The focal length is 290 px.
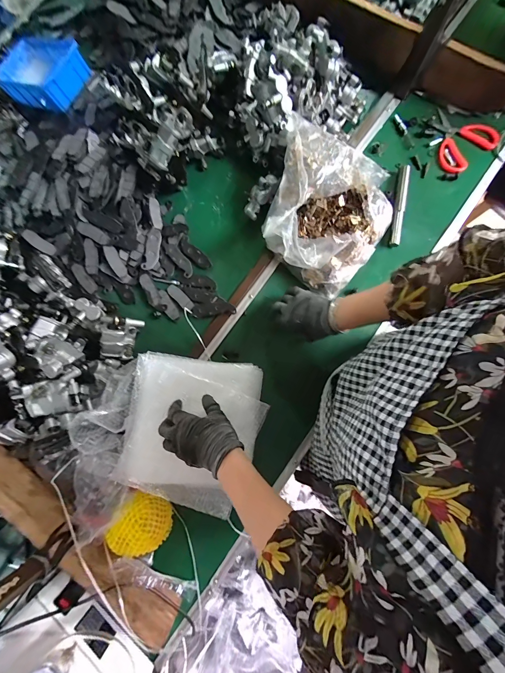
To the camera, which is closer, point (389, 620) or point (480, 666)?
point (480, 666)

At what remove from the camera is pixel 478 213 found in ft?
3.033

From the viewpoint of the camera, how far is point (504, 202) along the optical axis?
0.812m

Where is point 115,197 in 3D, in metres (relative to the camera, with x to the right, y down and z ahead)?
(-0.291, -0.294, 0.611)

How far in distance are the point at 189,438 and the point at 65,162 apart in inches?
23.90

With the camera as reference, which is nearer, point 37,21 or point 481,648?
point 481,648

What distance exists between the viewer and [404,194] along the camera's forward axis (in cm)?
63.2

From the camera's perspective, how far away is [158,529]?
19.41 inches

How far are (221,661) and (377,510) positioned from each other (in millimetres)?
787

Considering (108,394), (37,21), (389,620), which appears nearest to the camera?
(389,620)

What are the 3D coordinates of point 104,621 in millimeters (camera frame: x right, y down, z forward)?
(-252, 484, 489)

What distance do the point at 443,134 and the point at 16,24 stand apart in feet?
3.688

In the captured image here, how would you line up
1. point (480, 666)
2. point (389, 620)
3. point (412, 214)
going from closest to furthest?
point (480, 666) → point (389, 620) → point (412, 214)

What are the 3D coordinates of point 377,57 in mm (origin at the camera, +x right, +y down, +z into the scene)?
(303, -679, 701)

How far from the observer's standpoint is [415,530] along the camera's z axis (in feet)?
0.609

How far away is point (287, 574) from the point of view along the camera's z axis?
0.989 ft

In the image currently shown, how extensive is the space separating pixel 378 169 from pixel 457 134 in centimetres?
30.5

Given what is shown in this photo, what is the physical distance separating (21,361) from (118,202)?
367 mm

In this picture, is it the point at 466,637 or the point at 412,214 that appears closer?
the point at 466,637

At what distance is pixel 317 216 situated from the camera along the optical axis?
0.561 metres

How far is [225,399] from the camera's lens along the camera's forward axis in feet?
1.639

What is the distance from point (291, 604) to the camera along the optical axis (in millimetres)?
286

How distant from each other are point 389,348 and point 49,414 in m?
0.567
